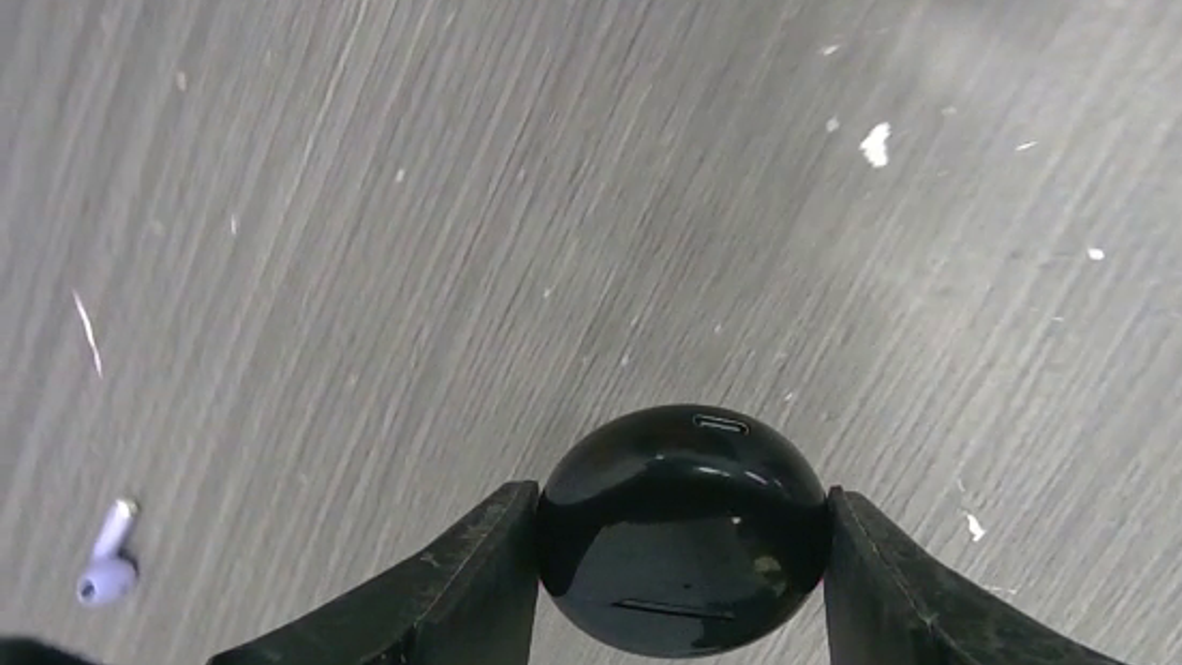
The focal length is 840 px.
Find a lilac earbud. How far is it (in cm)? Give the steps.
Location: (108, 578)
Edge pixels: (97, 606), (137, 511)
Span in the image = sqrt((137 - 97)^2 + (606 - 511)^2) = 103 px
Real span: about 3.0 cm
Depth = focal length * real span / span in the image = 840 * 3.0 / 103 = 24.5 cm
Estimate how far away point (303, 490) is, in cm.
25.5
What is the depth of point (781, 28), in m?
0.216
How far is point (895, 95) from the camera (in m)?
0.215
